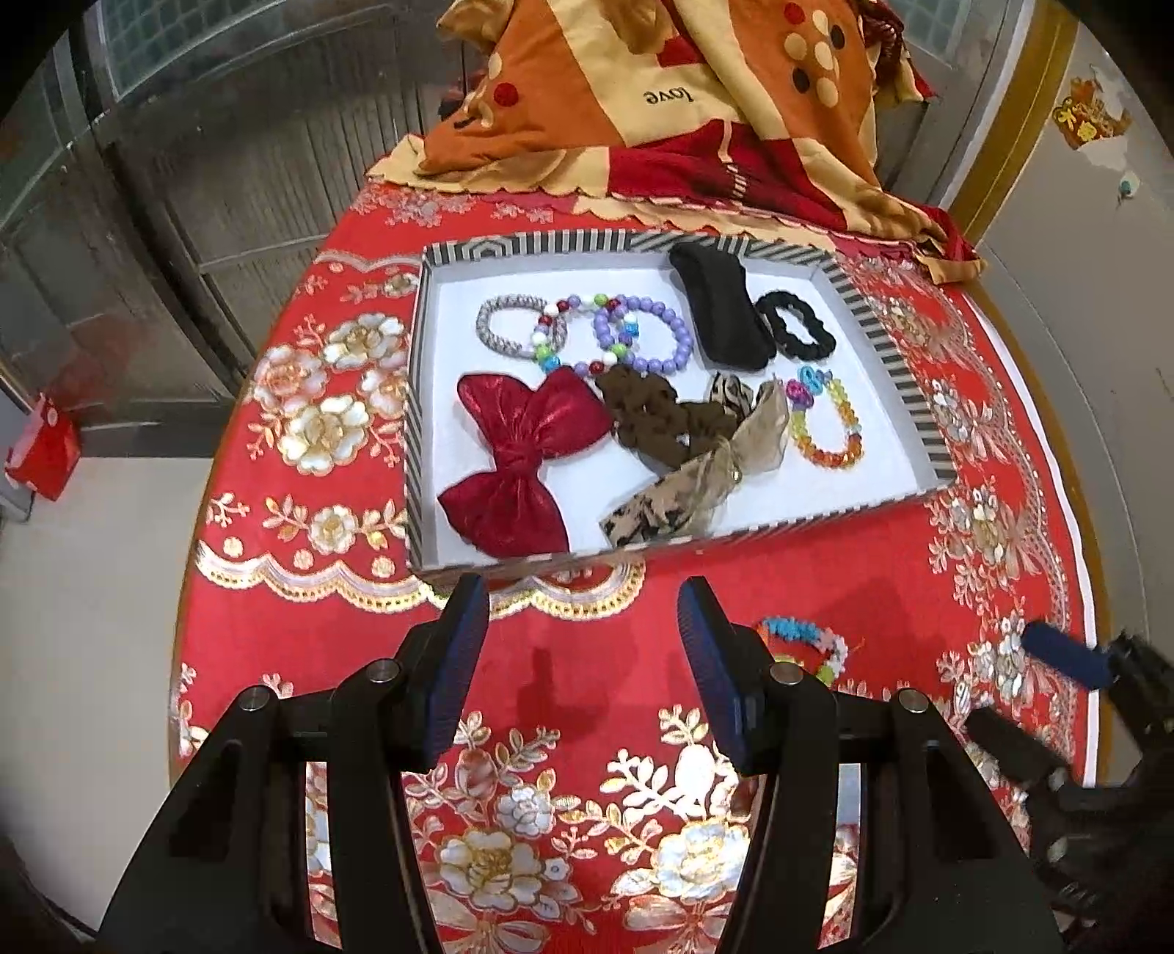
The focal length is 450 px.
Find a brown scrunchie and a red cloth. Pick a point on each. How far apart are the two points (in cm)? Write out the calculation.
Brown scrunchie: at (666, 428), depth ≈ 23.7 cm
Red cloth: at (577, 773), depth ≈ 17.7 cm
Offset in the image plane ≈ 16.9 cm
Depth offset = 23.7 - 17.7 = 6.0 cm
Distance = sqrt(offset in the image plane^2 + depth offset^2) = sqrt(16.9^2 + 6.0^2) = 17.9 cm
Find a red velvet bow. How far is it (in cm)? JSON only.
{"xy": [503, 511], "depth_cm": 21.3}
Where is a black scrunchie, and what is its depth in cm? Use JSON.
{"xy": [772, 303], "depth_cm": 31.0}
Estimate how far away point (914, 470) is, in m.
0.257
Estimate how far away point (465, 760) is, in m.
0.176
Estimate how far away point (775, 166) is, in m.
0.390
